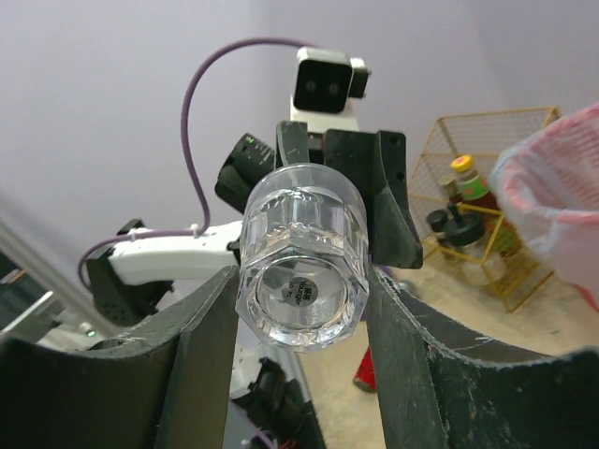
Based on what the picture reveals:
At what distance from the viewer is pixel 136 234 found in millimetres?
473

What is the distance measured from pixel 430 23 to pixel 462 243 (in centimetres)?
50.8

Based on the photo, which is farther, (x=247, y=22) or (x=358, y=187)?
(x=247, y=22)

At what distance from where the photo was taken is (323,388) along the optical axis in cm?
69.3

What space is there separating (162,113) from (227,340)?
0.705m

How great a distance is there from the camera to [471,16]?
2.595ft

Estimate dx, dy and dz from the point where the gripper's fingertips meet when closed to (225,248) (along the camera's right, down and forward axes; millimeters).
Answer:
(-93, 3, 277)

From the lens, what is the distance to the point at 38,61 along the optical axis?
0.651 metres

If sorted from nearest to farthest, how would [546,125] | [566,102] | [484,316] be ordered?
1. [546,125]
2. [484,316]
3. [566,102]

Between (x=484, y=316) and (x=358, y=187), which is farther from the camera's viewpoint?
(x=484, y=316)

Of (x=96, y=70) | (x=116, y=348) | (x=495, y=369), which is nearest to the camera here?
(x=495, y=369)

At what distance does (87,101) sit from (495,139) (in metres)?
0.763

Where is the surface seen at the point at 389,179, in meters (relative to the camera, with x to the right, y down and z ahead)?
(0.056, -0.035, 0.250)

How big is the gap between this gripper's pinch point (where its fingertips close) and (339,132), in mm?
161

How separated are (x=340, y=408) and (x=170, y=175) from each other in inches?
21.76

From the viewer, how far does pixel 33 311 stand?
3.397 feet

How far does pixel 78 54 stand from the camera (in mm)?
660

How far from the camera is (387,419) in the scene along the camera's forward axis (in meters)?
0.108

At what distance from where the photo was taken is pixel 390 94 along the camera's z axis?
80.5 cm

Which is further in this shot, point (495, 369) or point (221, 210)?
point (221, 210)

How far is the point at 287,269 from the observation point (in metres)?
0.130

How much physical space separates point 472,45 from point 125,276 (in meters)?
0.839

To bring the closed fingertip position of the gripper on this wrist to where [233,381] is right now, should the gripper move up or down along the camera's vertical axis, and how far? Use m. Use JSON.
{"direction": "down", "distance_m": 0.214}

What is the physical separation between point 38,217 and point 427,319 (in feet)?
2.789

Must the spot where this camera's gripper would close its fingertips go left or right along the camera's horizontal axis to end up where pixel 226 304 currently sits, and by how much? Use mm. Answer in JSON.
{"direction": "left", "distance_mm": 24}

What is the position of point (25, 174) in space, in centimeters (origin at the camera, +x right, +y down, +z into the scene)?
(-54.0, -10.7, 69.8)

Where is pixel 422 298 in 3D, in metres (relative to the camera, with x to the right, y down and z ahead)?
(0.228, 0.135, 0.725)
